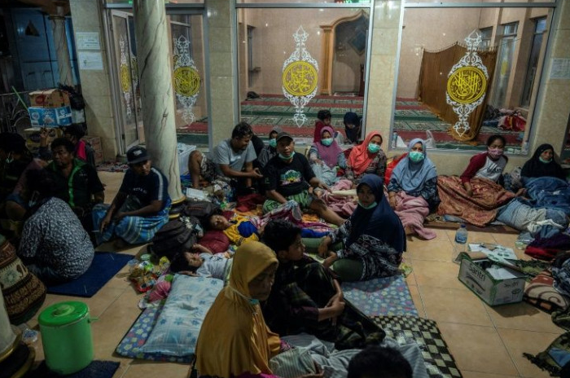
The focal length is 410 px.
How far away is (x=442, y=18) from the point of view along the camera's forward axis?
6.06 m

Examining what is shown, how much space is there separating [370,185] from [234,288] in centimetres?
196

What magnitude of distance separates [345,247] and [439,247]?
1346mm

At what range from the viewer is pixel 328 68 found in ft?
22.7

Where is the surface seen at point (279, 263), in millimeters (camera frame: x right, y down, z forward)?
(-34, 480, 2623)

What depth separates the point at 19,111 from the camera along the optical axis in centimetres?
894

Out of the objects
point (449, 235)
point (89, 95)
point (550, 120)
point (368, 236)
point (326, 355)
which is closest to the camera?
point (326, 355)

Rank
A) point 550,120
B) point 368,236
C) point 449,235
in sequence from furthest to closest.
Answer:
point 550,120 > point 449,235 > point 368,236

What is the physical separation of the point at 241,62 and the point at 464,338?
18.0ft

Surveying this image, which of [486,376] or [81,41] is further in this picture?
[81,41]

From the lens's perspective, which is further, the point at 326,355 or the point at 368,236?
the point at 368,236

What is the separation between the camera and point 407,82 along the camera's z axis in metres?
6.66

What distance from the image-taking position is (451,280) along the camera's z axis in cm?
386

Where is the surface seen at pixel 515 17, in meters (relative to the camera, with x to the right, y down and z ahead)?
(3.44, -2.56, 6.01)

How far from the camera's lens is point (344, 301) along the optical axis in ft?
9.13

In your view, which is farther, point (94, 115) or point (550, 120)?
point (94, 115)

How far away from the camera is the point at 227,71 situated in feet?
21.9

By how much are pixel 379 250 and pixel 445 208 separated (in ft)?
7.05

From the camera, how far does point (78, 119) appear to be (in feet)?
24.0

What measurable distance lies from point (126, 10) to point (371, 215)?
233 inches

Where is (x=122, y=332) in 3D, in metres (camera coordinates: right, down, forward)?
(-1.23, 1.09, 3.10)

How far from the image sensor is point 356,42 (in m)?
6.65

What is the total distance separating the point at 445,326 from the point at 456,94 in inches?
165
